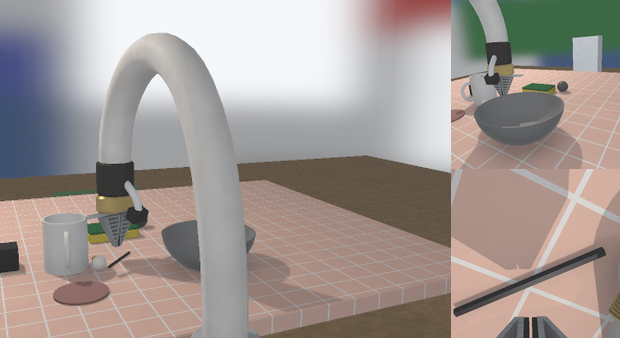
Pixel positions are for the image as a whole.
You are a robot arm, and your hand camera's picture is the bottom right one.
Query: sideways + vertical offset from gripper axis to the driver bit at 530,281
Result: right: 0 mm / up: 8 mm
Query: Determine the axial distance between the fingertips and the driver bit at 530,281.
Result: ~24 mm
